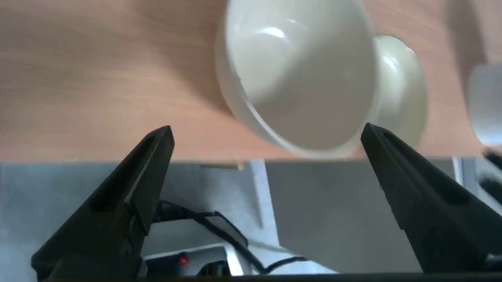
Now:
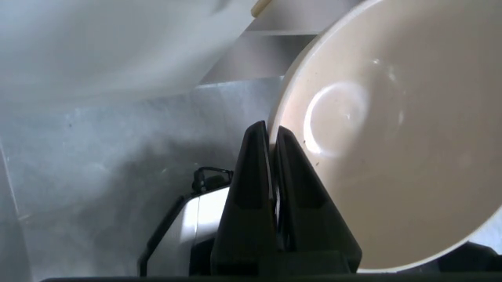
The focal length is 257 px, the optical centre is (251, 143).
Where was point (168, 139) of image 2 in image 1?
hidden
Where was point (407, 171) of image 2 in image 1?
out of view
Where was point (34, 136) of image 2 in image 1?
[33, 165]
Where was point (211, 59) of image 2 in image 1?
hidden
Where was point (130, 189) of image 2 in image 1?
hidden
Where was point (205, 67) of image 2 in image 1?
hidden
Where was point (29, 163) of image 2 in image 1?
[23, 185]
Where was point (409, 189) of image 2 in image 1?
out of view
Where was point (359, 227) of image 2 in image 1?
out of view
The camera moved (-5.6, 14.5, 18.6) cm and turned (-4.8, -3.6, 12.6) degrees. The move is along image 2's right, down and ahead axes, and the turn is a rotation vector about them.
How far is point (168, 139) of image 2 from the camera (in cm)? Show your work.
In image 1: hidden, so can't triangulate
Depth by eye ≈ 72.2 cm
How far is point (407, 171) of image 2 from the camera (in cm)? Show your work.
In image 1: out of view, so can't triangulate
Depth by eye ≈ 16.0 cm
